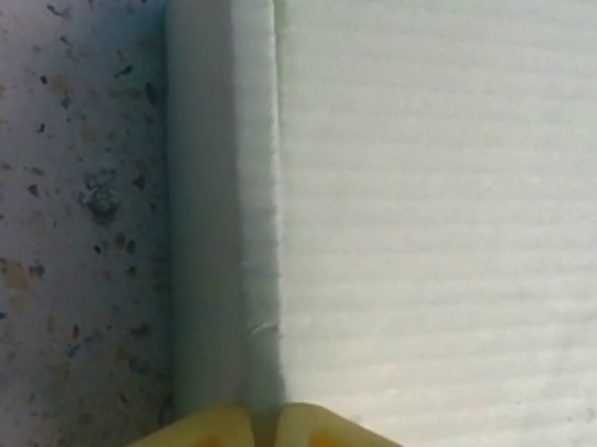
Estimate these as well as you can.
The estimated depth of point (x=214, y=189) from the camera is 0.107 m.
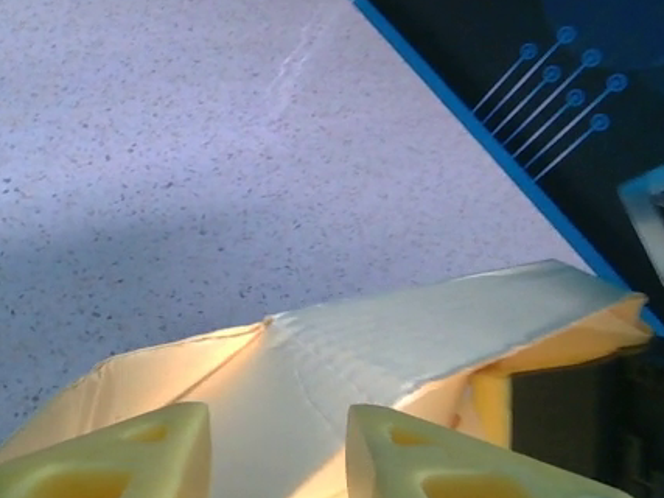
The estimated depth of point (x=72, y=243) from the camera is 0.356 m.
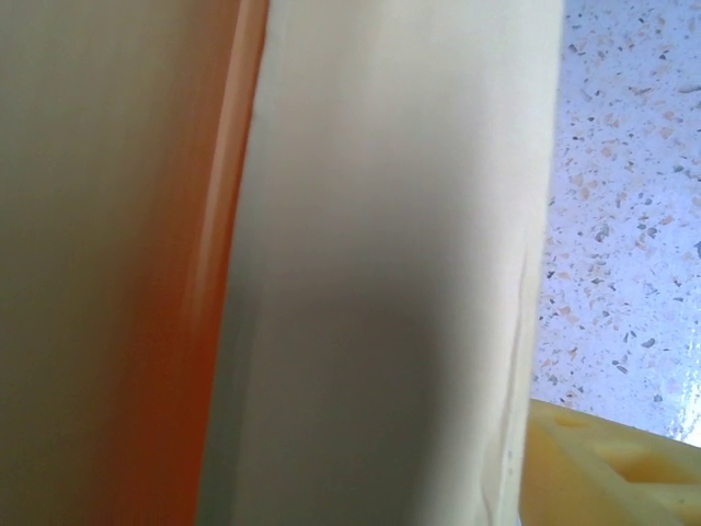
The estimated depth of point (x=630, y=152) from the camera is 0.144 m.
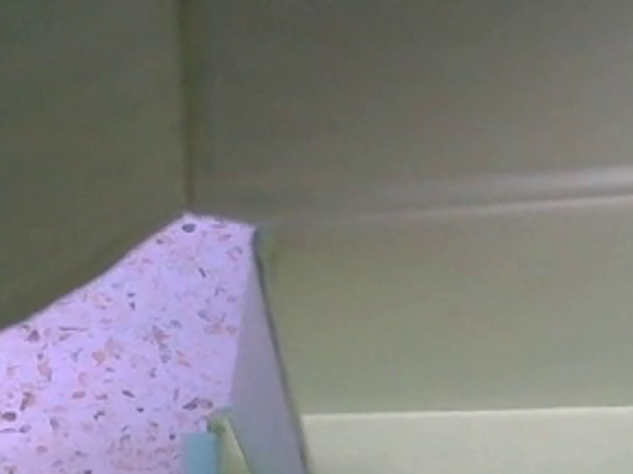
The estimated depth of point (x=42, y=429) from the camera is 0.173 m.
